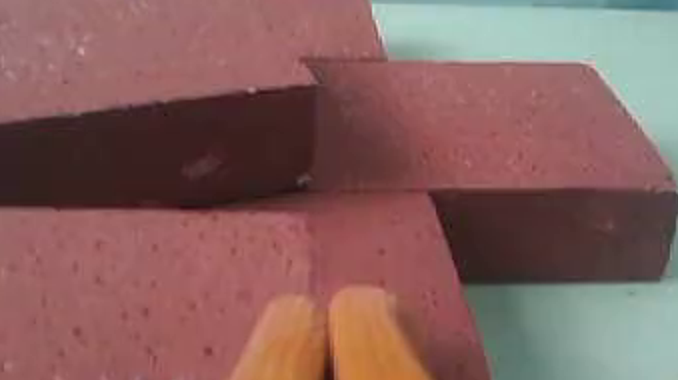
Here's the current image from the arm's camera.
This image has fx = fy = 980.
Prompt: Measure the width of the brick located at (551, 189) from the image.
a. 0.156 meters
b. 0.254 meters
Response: a.

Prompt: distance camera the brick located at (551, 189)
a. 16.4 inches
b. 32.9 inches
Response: a.

